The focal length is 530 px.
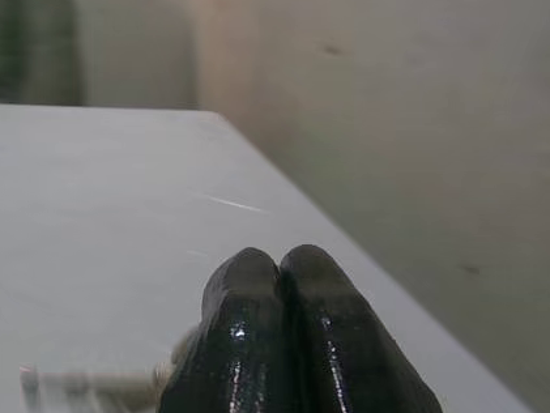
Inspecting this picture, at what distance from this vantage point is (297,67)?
1.05 m

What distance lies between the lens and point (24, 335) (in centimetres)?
27.5

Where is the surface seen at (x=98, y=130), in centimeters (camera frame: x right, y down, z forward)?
(-29.2, -12.6, 86.2)

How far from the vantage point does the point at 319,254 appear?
0.09m

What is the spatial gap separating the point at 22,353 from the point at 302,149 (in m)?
0.82

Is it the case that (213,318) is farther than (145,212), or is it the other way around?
(145,212)

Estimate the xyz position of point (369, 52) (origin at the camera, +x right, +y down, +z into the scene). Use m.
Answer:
(0.147, -0.241, 0.870)

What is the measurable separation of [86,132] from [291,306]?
84.2cm

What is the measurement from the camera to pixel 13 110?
2.923 ft

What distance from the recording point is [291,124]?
1081mm

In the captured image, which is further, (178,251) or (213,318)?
(178,251)

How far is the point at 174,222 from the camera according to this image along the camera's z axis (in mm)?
441

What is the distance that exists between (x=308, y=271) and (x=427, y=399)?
0.03 m

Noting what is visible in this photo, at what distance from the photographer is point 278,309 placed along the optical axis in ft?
0.24

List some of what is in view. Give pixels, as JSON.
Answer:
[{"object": "keys", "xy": [92, 388]}]

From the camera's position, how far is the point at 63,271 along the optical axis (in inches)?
13.58

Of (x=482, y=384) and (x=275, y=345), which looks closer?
(x=275, y=345)
